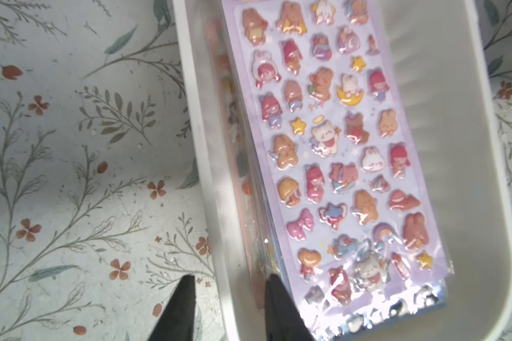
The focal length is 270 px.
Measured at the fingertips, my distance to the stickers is 97mm.
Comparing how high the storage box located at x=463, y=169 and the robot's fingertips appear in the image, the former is higher.
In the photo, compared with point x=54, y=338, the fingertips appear higher.
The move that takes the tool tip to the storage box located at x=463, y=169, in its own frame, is 139mm right, 3mm up and 69mm forward.
